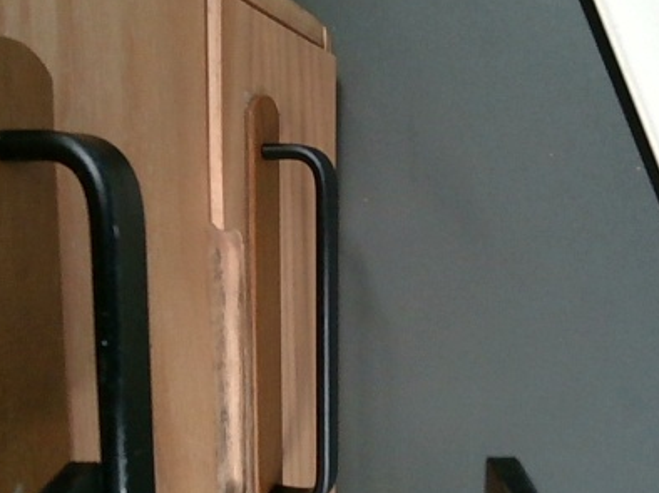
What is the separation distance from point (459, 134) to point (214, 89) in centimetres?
18.7

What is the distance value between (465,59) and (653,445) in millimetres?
253

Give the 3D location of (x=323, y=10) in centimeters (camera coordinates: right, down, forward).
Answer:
(-0.4, -14.8, 40.3)

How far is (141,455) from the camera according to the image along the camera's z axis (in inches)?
5.82

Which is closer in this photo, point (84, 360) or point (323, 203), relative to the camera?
point (84, 360)

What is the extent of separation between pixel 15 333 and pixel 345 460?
0.324m

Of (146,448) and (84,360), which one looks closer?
(146,448)

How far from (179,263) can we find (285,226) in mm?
81

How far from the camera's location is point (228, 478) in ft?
0.909

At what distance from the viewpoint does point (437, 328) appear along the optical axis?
1.334 feet

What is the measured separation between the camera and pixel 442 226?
15.67 inches

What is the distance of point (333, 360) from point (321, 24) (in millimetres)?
210

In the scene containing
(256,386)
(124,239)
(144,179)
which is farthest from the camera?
(256,386)

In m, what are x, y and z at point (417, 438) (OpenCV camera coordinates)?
(0.057, 0.125, 0.419)

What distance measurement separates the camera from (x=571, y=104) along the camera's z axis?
0.367 m

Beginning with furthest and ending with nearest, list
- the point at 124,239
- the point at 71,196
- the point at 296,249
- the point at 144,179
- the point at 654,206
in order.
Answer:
1. the point at 654,206
2. the point at 296,249
3. the point at 144,179
4. the point at 71,196
5. the point at 124,239

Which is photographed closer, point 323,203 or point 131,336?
point 131,336

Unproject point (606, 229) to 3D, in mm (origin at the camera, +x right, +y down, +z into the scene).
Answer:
(159, -10, 370)

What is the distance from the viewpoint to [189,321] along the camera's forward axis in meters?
0.238

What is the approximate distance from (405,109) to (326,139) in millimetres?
56

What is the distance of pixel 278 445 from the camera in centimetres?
30.8

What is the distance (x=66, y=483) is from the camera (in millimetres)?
126

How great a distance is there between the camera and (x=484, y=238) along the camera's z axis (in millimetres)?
391
